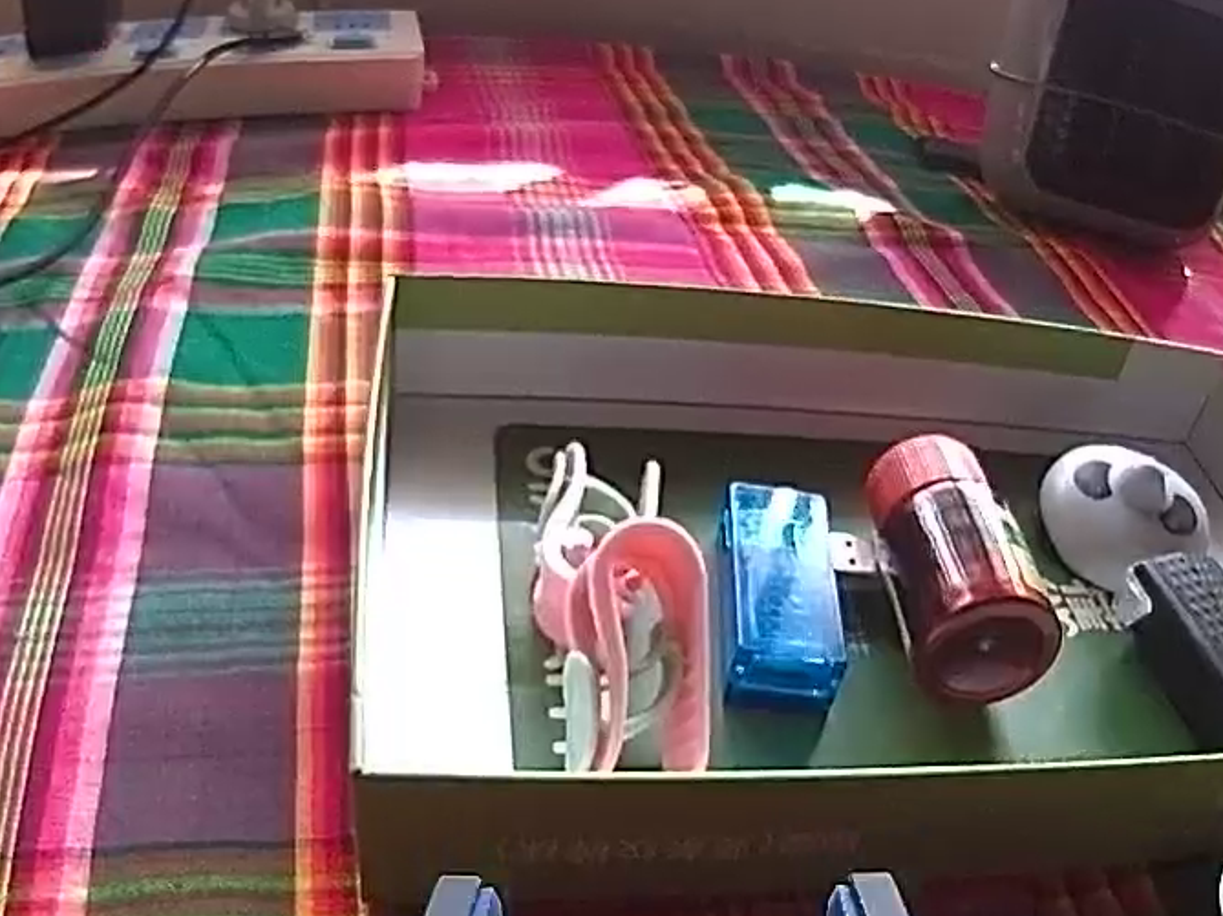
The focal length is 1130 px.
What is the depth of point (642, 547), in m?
0.197
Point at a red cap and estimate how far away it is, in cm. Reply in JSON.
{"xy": [927, 459], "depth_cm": 24.0}
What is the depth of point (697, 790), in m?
0.163
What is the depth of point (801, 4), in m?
0.551
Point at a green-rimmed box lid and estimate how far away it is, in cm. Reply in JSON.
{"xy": [704, 384], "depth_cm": 28.4}
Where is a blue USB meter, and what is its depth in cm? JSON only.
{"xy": [785, 649], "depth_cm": 21.1}
